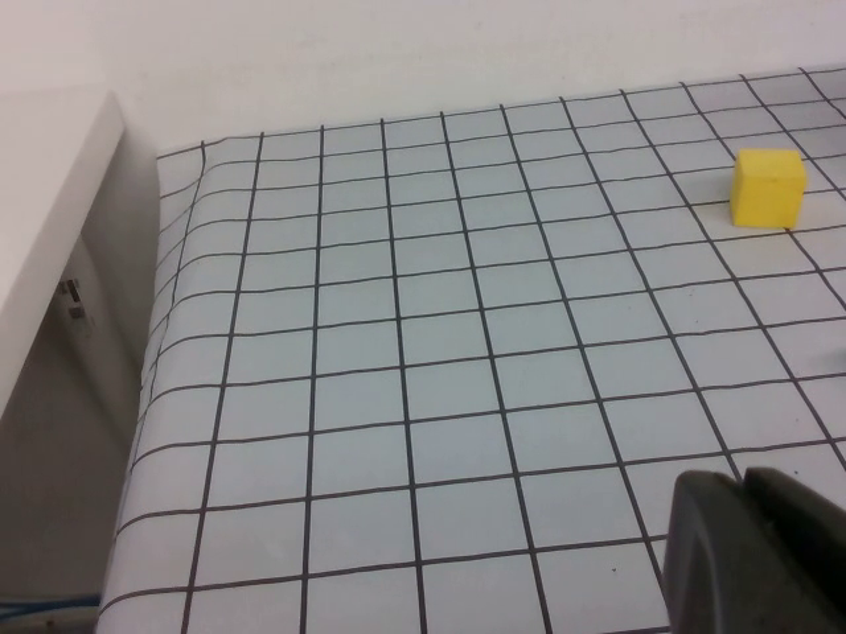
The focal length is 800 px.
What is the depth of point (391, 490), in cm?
39.3
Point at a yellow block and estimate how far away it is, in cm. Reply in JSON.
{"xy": [768, 188], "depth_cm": 53.1}
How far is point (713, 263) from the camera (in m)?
0.52
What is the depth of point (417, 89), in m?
0.69
